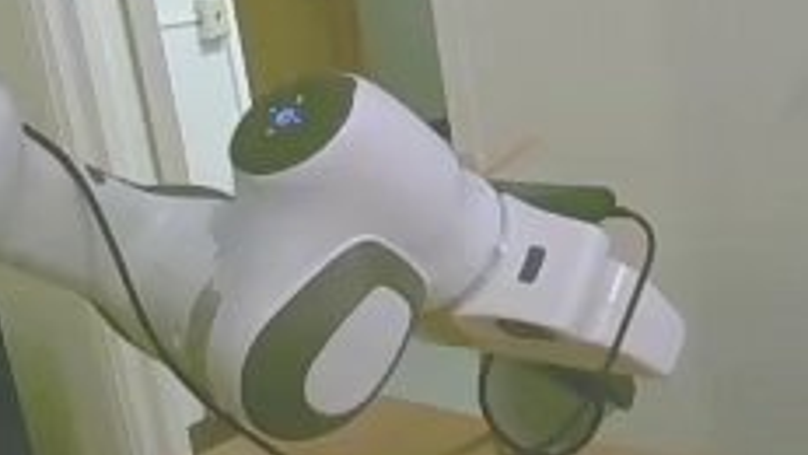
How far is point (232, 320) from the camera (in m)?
0.66
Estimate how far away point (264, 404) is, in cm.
65.8
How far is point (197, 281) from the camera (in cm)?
68.8
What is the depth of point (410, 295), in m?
0.69
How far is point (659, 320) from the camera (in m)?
0.77
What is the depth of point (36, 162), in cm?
65.3
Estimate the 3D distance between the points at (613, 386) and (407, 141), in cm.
26.7
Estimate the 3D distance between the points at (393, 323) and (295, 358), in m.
0.05
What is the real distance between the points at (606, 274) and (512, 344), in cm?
10.1
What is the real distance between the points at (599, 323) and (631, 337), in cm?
2.1
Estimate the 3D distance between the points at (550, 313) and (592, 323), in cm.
2.8
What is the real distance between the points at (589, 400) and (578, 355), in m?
0.12
